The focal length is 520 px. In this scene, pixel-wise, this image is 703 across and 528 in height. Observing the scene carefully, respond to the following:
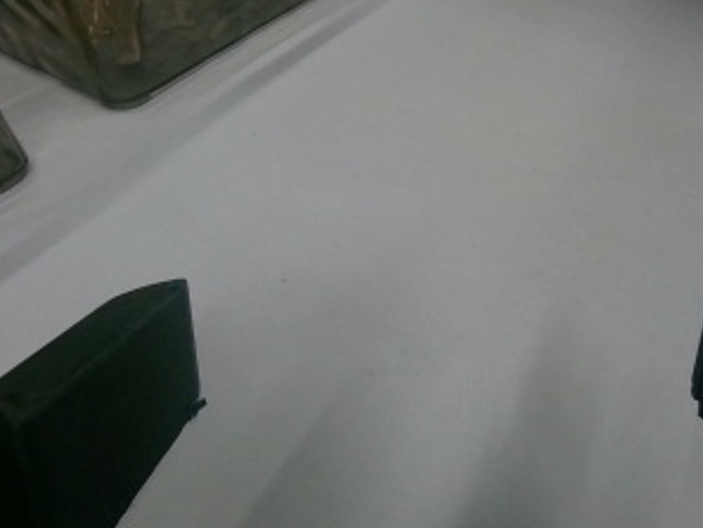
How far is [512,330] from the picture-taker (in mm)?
148

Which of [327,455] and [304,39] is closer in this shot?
[327,455]

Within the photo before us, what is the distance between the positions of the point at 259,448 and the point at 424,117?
14.6 centimetres

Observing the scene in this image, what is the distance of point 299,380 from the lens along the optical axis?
0.138 metres

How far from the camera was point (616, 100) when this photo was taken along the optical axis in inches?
8.82

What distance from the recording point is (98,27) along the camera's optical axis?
0.184 meters

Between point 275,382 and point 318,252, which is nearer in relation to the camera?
point 275,382

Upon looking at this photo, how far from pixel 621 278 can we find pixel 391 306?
0.077 meters

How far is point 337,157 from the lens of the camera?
0.194m

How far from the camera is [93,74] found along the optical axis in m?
0.197

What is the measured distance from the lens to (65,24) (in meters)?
0.187

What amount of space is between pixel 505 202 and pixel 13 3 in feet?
0.629

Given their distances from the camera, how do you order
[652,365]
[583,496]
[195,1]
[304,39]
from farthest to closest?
[304,39] → [195,1] → [652,365] → [583,496]

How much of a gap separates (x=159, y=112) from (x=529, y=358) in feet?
0.542

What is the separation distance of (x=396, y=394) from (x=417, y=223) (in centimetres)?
6.2

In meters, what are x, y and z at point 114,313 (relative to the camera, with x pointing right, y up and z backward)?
(-0.034, -0.007, -0.076)

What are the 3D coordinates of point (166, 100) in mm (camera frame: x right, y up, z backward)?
(-73, 65, -212)

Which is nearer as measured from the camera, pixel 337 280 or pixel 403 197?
pixel 337 280

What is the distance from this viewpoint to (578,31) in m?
0.264

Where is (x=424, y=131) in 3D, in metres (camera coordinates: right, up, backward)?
(0.030, 0.054, -0.206)

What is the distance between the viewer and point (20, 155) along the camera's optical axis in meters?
0.182

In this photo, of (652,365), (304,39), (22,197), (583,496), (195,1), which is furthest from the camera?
(304,39)

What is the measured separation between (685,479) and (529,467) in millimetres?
40
